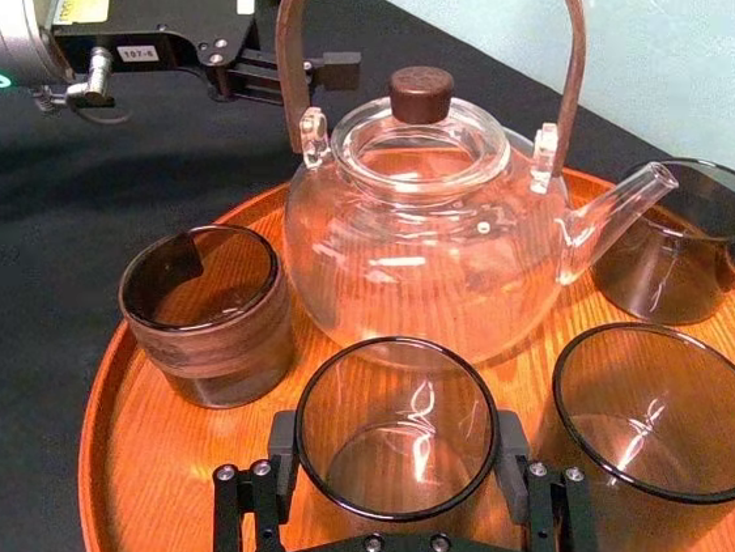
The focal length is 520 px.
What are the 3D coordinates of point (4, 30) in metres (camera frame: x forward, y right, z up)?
(0.243, -0.170, 0.115)

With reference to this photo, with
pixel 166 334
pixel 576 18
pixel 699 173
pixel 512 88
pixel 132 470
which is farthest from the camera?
pixel 512 88

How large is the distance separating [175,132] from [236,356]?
314 millimetres

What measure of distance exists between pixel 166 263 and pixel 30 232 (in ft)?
0.60

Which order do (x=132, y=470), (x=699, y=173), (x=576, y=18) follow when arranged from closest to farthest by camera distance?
(x=576, y=18) < (x=132, y=470) < (x=699, y=173)

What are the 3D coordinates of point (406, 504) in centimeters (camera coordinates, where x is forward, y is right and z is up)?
(18.7, 1.4, -8.3)

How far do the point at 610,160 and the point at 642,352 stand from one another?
0.24m

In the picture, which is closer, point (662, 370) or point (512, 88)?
point (662, 370)

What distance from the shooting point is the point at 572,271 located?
0.24 meters

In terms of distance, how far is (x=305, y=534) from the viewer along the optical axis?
191mm

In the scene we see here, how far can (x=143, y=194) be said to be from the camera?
1.277ft

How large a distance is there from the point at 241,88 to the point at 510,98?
0.30 metres

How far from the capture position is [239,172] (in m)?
0.40

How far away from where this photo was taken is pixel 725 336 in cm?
24.9

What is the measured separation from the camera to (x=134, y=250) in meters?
0.34

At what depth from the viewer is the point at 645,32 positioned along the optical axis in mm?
380

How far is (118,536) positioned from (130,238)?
0.674 feet

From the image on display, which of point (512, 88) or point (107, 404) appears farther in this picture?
point (512, 88)

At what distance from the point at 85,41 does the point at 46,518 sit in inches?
8.61

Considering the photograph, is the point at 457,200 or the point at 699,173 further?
the point at 699,173

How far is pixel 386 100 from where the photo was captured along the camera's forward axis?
9.29 inches

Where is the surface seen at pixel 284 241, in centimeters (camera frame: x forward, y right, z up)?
(25.1, -4.0, 1.7)

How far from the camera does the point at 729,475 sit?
0.16 metres
